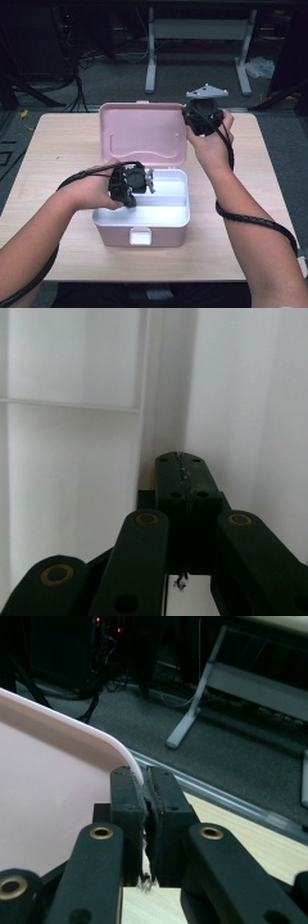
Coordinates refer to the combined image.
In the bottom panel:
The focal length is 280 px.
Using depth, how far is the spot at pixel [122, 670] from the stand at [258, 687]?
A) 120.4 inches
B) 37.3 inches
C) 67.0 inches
B)
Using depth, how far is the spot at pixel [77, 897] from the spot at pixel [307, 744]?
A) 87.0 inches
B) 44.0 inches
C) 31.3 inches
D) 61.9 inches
A)
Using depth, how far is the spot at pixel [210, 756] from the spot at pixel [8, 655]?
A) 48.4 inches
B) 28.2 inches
A)
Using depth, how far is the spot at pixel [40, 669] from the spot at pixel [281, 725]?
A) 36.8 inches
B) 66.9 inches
B)
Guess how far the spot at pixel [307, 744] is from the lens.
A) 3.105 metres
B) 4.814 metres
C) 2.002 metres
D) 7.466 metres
C)
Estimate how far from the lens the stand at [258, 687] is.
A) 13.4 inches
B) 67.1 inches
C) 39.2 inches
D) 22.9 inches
B)
